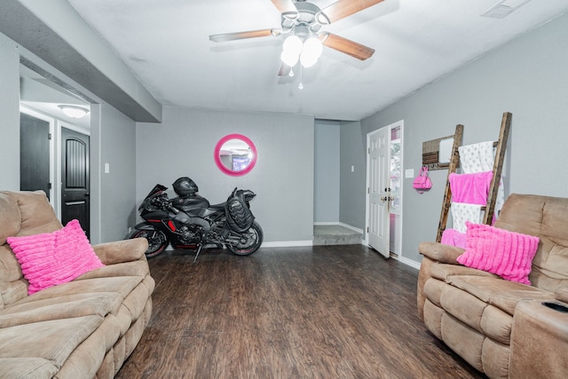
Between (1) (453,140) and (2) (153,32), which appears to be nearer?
(2) (153,32)

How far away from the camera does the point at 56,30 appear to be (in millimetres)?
1751

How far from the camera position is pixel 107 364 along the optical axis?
1.27 meters

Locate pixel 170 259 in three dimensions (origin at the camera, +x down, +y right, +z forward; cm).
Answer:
(101, -162, 379)

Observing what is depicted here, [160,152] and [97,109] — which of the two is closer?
[97,109]

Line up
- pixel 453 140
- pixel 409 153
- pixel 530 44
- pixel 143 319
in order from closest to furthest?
pixel 143 319, pixel 530 44, pixel 453 140, pixel 409 153

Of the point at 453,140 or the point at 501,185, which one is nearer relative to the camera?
the point at 501,185

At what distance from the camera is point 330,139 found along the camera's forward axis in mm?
6172

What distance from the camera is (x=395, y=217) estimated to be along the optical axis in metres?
4.23

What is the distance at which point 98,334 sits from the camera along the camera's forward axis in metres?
1.16

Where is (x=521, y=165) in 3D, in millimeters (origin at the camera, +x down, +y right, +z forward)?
(-201, 1996, 2221)

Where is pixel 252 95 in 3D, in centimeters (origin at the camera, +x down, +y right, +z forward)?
(-132, -44, 371)

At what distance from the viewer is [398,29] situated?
2152mm

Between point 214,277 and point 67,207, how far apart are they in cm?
306

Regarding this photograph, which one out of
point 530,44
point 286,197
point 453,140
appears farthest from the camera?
point 286,197

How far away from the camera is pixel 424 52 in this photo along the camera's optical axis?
2.52m

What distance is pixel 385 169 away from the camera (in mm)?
4070

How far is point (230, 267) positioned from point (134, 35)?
8.85ft

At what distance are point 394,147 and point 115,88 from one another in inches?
183

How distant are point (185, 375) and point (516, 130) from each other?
3.08m

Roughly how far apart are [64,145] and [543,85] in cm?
606

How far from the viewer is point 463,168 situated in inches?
106

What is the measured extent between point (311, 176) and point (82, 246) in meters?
3.54
